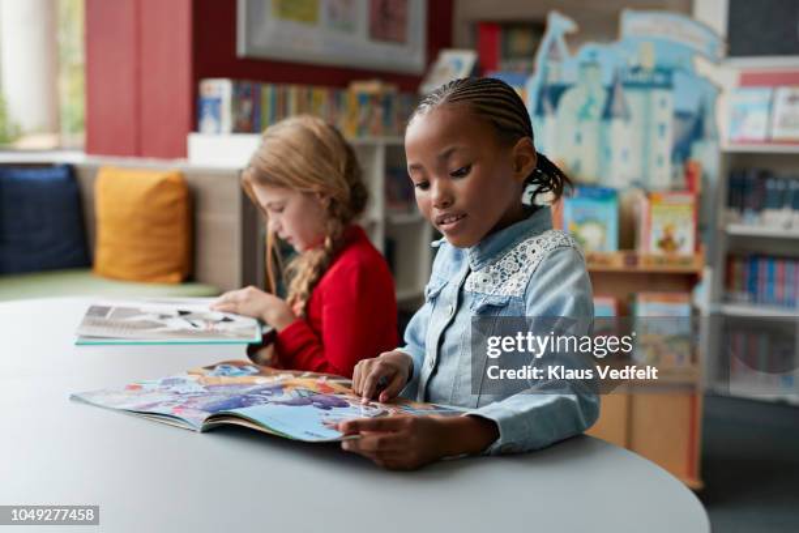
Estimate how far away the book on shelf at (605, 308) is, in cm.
286.5
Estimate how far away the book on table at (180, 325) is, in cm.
159.6
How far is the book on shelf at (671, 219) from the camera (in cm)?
281.2
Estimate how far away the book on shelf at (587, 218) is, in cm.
284.4
